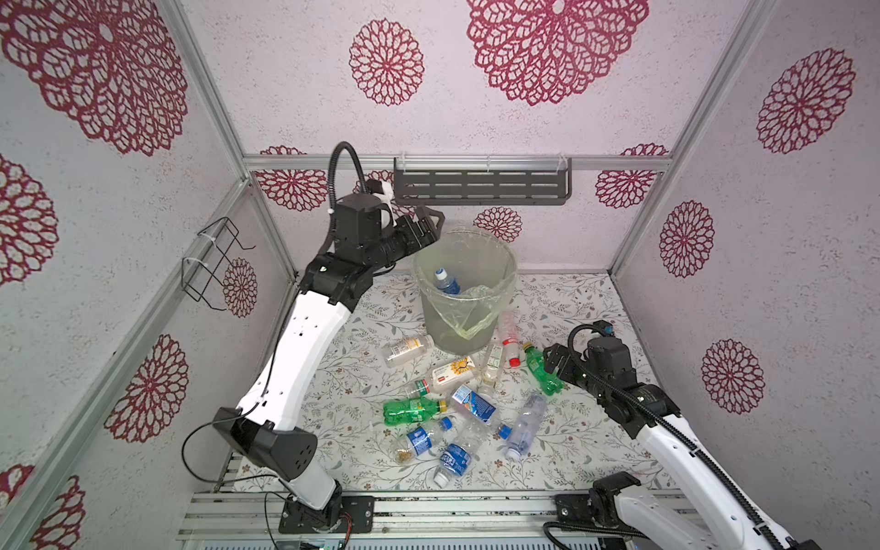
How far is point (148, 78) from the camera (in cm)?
66.1
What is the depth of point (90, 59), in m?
0.55
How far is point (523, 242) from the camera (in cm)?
119.8
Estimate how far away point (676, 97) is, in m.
0.85
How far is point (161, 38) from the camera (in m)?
0.69
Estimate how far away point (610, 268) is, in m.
1.26
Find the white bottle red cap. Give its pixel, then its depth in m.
(508, 319), 1.039 m
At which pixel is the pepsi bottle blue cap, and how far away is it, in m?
(418, 441), 0.805 m
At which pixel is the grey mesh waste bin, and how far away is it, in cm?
(437, 334), 100.1 cm
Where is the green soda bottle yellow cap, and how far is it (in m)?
(419, 409), 0.853 m
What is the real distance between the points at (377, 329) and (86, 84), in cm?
78.1
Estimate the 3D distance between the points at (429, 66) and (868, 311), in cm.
93.1
